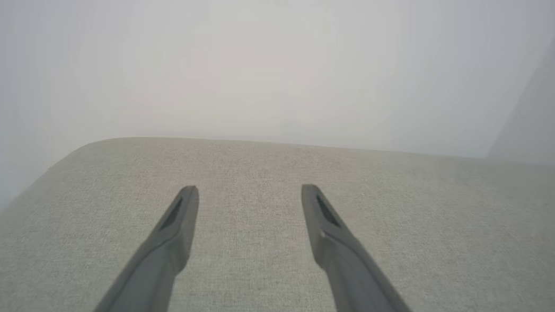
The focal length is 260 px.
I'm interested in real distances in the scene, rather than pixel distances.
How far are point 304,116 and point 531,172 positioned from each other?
426 mm

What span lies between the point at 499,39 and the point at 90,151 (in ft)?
2.914

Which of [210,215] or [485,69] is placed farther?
[485,69]

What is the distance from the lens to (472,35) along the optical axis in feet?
2.016

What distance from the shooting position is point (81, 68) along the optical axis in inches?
21.56

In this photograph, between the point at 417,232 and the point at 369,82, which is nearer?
the point at 417,232

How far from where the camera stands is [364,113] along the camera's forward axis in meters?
0.682

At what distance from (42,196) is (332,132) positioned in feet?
1.981

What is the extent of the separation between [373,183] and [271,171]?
0.129 metres

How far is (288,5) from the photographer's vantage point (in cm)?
53.7

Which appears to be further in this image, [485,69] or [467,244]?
[485,69]

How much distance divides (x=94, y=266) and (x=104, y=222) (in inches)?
2.18

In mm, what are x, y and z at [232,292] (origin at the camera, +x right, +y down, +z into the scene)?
(-37, 112, 213)

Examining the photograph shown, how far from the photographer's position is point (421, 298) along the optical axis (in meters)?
0.225

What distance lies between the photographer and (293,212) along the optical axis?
0.947 ft

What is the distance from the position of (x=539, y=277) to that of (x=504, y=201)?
0.108m

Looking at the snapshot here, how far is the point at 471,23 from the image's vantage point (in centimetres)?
59.9

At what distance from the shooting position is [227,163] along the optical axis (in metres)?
0.361

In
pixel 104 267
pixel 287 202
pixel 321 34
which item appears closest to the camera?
pixel 104 267

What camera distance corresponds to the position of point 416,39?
0.604 metres

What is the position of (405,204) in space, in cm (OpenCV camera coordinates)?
(14.6, 5.6, 31.2)

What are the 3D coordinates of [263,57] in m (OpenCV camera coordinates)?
(-0.033, -0.225, 0.586)

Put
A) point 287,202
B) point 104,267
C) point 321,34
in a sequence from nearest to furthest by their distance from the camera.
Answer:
point 104,267 → point 287,202 → point 321,34
